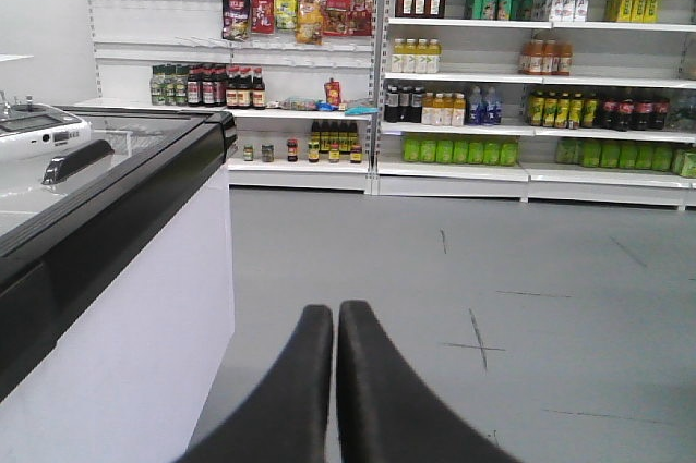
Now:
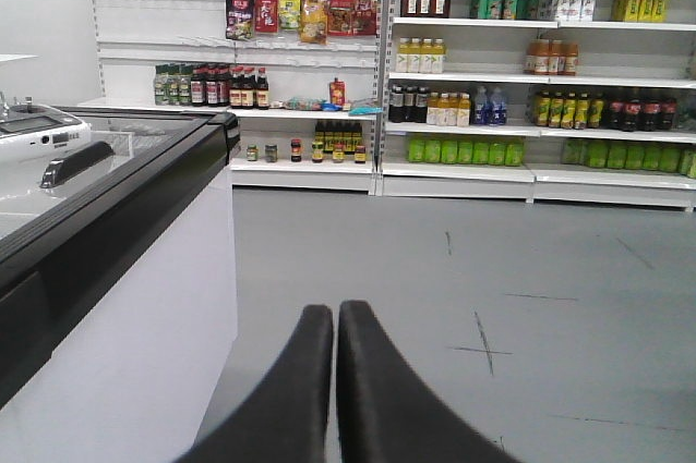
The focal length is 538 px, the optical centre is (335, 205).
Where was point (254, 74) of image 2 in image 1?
[250, 74]
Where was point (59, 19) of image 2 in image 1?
[55, 19]
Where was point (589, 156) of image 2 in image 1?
[583, 155]
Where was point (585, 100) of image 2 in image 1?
[578, 100]
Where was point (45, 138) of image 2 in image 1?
[46, 137]
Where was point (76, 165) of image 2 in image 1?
[77, 162]
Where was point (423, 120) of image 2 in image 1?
[419, 120]
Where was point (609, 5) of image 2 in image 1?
[602, 6]
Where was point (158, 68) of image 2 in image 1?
[155, 68]
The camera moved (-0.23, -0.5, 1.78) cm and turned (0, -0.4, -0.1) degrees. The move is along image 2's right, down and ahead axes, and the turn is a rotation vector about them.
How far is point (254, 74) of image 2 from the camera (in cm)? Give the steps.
Match in image 1: (250, 74)
Lens distortion: small
Without the rotation = (250, 74) rotated by (0, 0.4, 0.1) degrees = (254, 74)
Disparity in x = 254 - 254 = 0 px, too small to triangulate
Depth ~ 320.6 cm
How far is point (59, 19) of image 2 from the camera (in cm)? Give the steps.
Match in image 1: (55, 19)
Lens distortion: small
Without the rotation = (55, 19) rotated by (0, 0.4, 0.1) degrees = (60, 19)
Disparity in x = 60 - 59 = 1 px, too small to triangulate
Depth ~ 323.3 cm
